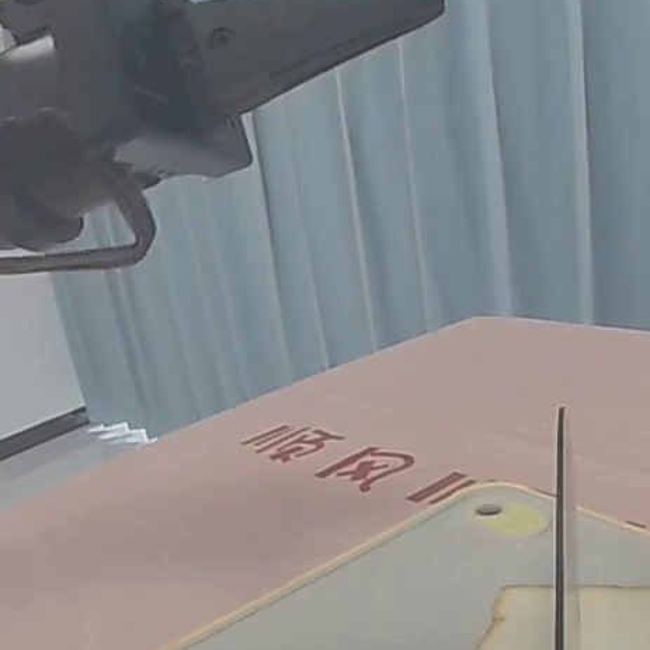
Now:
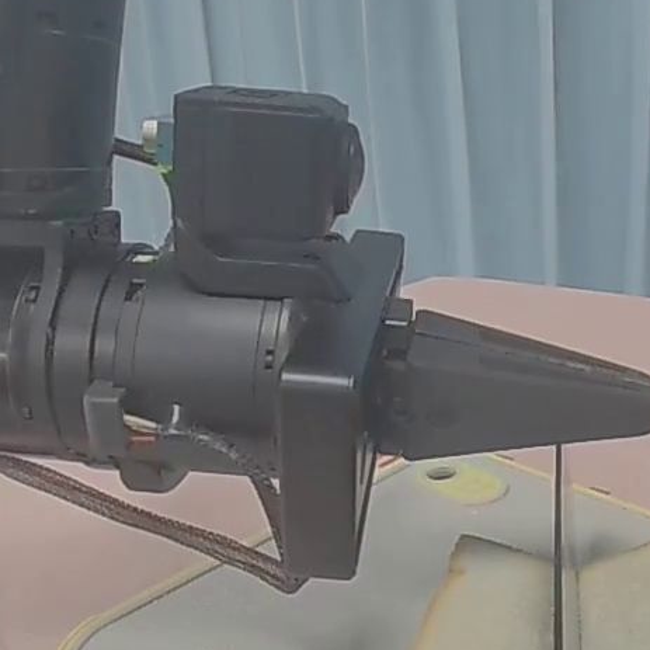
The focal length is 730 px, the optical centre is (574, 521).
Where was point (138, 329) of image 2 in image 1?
moved
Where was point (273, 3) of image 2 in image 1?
hidden
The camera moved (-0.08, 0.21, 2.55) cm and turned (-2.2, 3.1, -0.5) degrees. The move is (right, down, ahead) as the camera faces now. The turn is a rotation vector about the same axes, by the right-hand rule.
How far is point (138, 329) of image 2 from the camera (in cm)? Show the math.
Same point in image 1: it moved, so can't triangulate
Depth ≈ 14.5 cm
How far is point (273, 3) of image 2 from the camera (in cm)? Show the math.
Same point in image 1: hidden, so can't triangulate
Depth ≈ 125.1 cm
